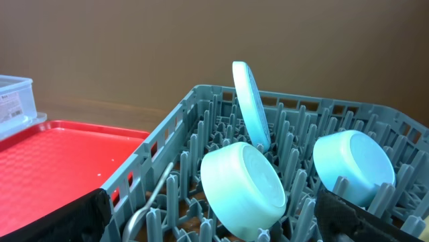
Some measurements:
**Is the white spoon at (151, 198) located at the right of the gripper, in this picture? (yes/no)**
No

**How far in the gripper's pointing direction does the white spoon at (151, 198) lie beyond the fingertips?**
16.5 cm ahead.

